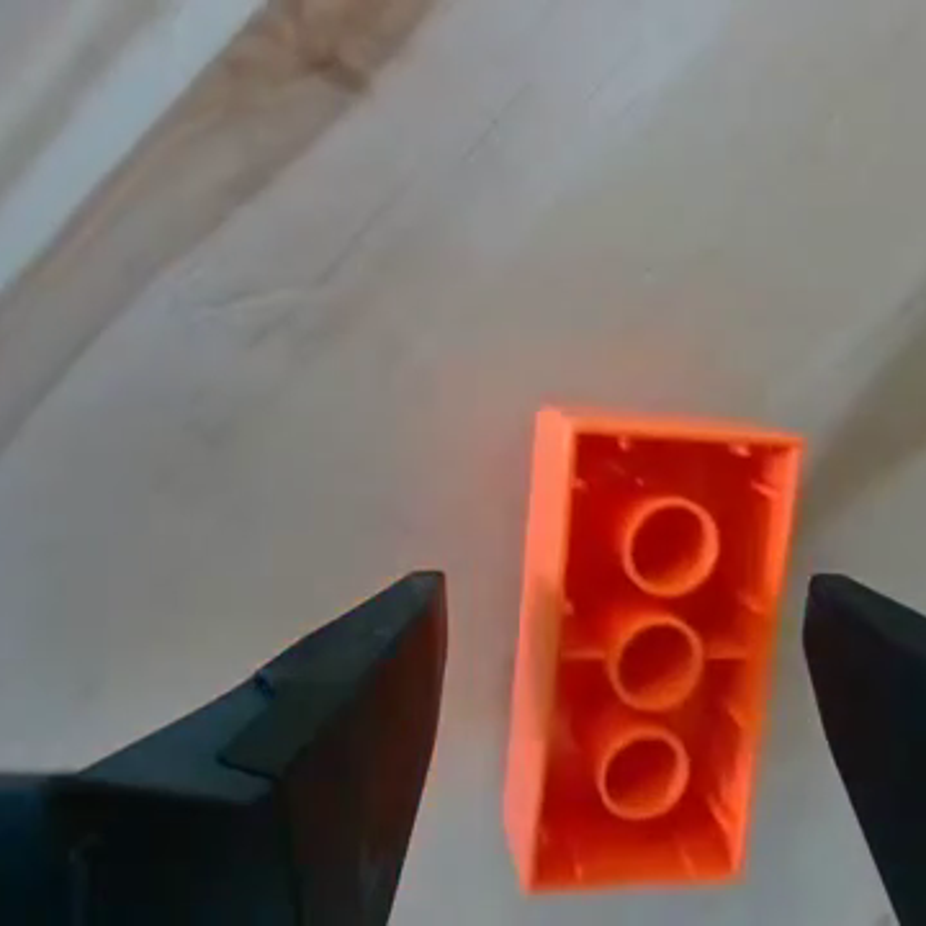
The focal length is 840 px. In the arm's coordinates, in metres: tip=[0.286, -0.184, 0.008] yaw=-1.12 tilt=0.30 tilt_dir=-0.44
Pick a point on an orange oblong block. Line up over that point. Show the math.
Orange oblong block: pixel (652, 654)
Where the gripper would land: (641, 613)
Offset right in the image: about 0.003 m
Offset up in the image: about -0.007 m
Image right, in the arm's axes = (cos(yaw), sin(yaw)) = (cos(-1.12), sin(-1.12)) = (0.436, -0.900)
Image up, in the arm's axes = (-sin(yaw), cos(yaw)) = (0.900, 0.436)
Move = offset right * image right + offset up * image up = 0.003 * (0.436, -0.900) + (-0.007) * (0.900, 0.436) = (-0.005, -0.006) m
Target = tip + move = (0.286, -0.184) + (-0.005, -0.006) = (0.281, -0.190) m
Distance to move = sqrt((-0.005)^2 + (-0.006)^2) = 0.008 m
Lined up before the move (within 0.02 m)? 0.008 < 0.02, so yes
